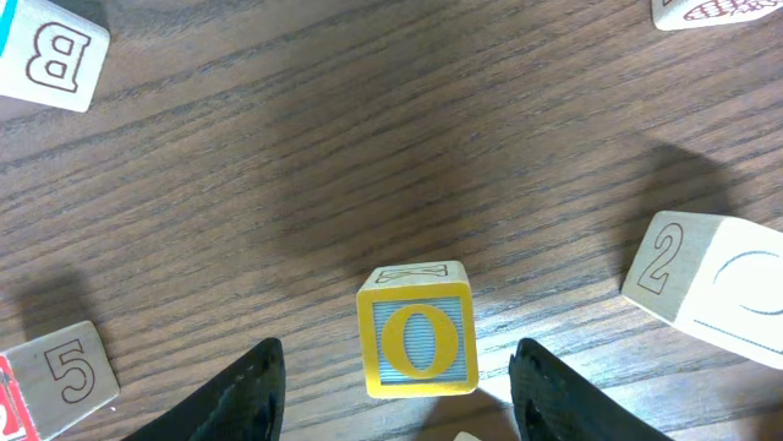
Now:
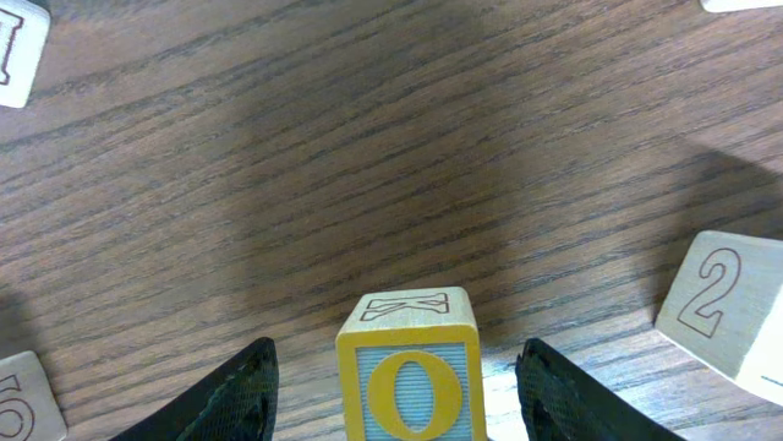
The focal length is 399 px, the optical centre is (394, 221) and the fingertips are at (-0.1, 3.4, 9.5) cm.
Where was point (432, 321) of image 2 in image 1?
[433, 281]
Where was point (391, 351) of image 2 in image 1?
[401, 305]
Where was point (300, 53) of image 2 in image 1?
[321, 65]
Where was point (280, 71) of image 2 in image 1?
[304, 80]
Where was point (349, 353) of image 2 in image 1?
[367, 307]
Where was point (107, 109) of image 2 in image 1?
[156, 113]
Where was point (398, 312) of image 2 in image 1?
[405, 277]
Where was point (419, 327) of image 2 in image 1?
[423, 285]
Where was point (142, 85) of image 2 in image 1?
[187, 92]
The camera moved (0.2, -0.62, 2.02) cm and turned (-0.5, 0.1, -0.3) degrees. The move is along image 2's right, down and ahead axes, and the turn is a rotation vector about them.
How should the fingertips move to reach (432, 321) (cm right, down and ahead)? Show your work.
Match in image 1: (433, 281)
Lens distortion: small
Corrected for the turn = (433, 281) rotated by (0.5, -0.1, 0.3) degrees = (432, 278)
Shift in y = 278 - 321 = -43 px
Pixels from centre = 278 - 221 = 57 px
Depth = (focal length × move down - pixels from centre × move ahead) / shift = (399 × (-0.62) - 57 × 2.02) / (-43) = (-247.38 - 115.14) / (-43) = -362.52 / (-43) = 8.4 cm
Right of the camera = (x - centre x) × depth / focal length = (432 - 394) × 8.4 / 399 = 0.8 cm
Down from the camera = (y - centre y) × depth / focal length = (321 - 221) × 8.4 / 399 = 2.1 cm
Offset = (right, down, depth) - fingertips = (0.8, 2.1, 8.4) - (-0.1, 3.4, 9.5) = (0.9, -1.3, -1.1) cm
Between the fingers? maybe
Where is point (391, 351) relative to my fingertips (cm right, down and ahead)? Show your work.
Match in image 1: (401, 305)
Lens distortion: small
Corrected for the turn = (401, 305) rotated by (0.5, -0.1, 0.3) degrees = (400, 301)
Shift in y = 301 - 351 = -50 px
Pixels from centre = 301 - 221 = 80 px
Depth = (focal length × move down - pixels from centre × move ahead) / shift = (399 × (-0.62) - 80 × 2.02) / (-50) = (-247.38 - 161.6) / (-50) = -408.98 / (-50) = 8.2 cm
Right of the camera = (x - centre x) × depth / focal length = (391 - 394) × 8.2 / 399 = -0.1 cm
Down from the camera = (y - centre y) × depth / focal length = (351 - 221) × 8.2 / 399 = 2.7 cm
Offset = (right, down, depth) - fingertips = (-0.1, 2.7, 8.2) - (-0.1, 3.4, 9.5) = (0.0, -0.7, -1.3) cm
Between the fingers? maybe
